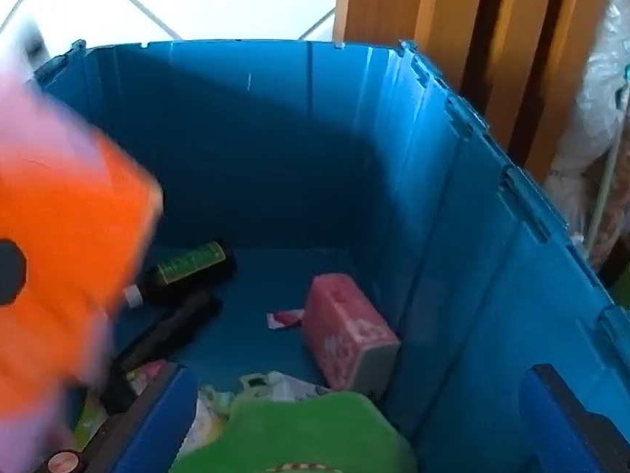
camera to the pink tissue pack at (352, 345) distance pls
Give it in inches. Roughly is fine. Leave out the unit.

16

